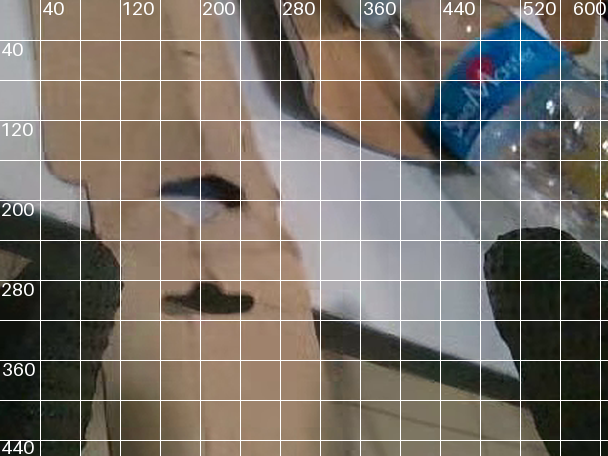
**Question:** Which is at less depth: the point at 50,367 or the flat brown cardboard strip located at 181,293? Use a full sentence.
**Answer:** Between the point at 50,367 and the flat brown cardboard strip located at 181,293, the one more in the foreground is the point at 50,367.

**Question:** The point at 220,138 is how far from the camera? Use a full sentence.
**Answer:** The distance between the camera and the point at 220,138 comes out to 13.2 centimeters.

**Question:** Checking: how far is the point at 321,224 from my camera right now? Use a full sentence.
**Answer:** The distance between the camera and the point at 321,224 comes out to 15.8 centimeters.

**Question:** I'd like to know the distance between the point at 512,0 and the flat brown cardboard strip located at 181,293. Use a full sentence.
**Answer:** In the real scene, the point at 512,0 and the flat brown cardboard strip located at 181,293 are separated by 28.7 centimeters, point to point.

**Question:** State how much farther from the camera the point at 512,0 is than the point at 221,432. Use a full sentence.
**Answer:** The front-to-back separation from the point at 221,432 back to the point at 512,0 is 22.2 centimeters.

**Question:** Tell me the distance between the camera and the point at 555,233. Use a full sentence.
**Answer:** The range from the camera to the point at 555,233 is 9.5 centimeters.

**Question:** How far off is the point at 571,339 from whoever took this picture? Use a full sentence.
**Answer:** By my estimate, the point at 571,339 is 7.9 centimeters from the camera.

